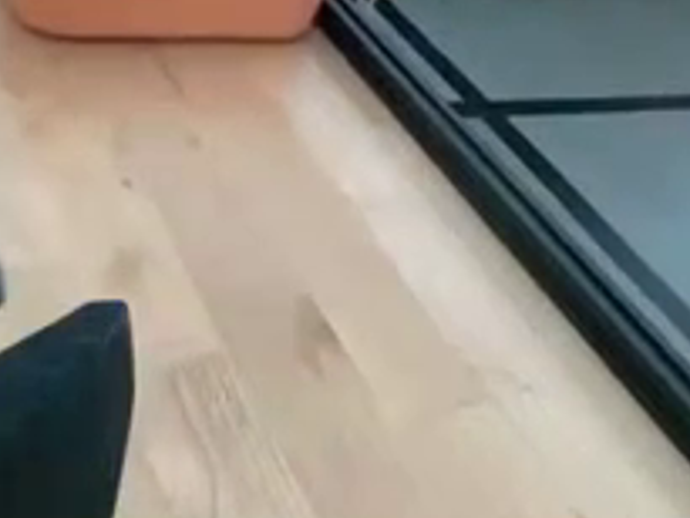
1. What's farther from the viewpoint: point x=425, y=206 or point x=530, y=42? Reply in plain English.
Ranking point x=425, y=206 and point x=530, y=42 by depth, the farther comes out as point x=530, y=42.
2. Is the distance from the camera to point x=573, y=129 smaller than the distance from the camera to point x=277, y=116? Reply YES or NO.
NO
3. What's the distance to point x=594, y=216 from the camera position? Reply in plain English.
Relative to the camera, point x=594, y=216 sits at a depth of 216.7 cm.
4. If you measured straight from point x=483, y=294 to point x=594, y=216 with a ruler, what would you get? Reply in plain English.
The segment joining point x=483, y=294 and point x=594, y=216 has a length of 173.4 cm.
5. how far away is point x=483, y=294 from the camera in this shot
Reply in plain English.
The distance from the camera to point x=483, y=294 is 49.1 cm.
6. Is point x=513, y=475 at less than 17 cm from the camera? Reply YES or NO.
NO
